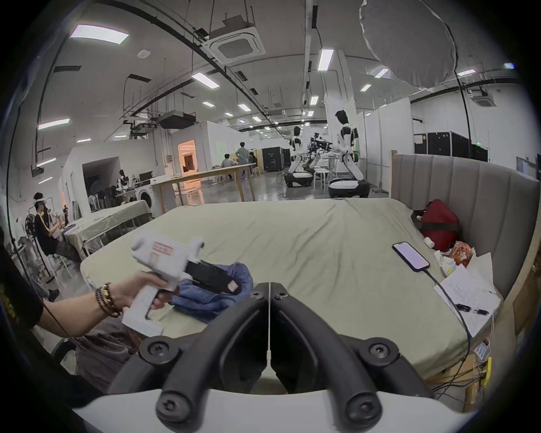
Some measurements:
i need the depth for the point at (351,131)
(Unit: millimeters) Roughly 2005mm
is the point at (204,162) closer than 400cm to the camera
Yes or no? No
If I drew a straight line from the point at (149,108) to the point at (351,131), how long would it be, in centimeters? Roughly 822.1cm
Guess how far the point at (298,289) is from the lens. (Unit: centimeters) Roughly 38.3cm
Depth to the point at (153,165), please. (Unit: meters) Roughly 6.337m
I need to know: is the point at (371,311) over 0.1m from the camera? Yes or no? Yes
